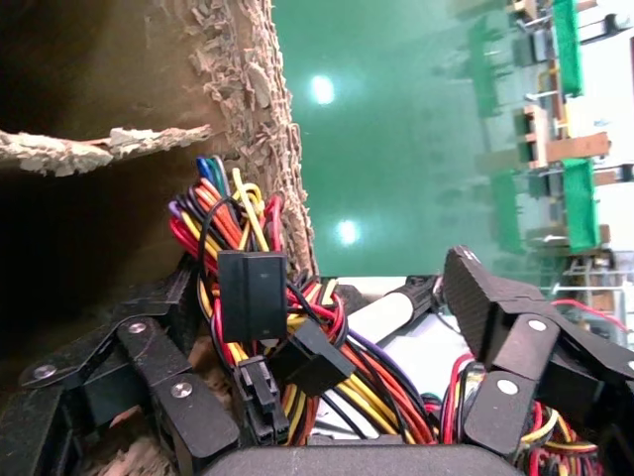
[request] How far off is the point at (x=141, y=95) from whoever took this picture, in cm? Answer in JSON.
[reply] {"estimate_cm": 16.5}
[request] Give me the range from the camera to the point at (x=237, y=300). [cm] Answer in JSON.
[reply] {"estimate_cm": 11.2}
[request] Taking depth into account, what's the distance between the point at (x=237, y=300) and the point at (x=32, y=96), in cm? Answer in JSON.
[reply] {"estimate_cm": 16.5}
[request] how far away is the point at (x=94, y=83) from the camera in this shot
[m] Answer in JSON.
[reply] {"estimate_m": 0.177}
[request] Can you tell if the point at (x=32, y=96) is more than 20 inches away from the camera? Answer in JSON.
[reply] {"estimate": false}
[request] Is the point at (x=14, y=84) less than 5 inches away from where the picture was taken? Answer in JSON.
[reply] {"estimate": false}
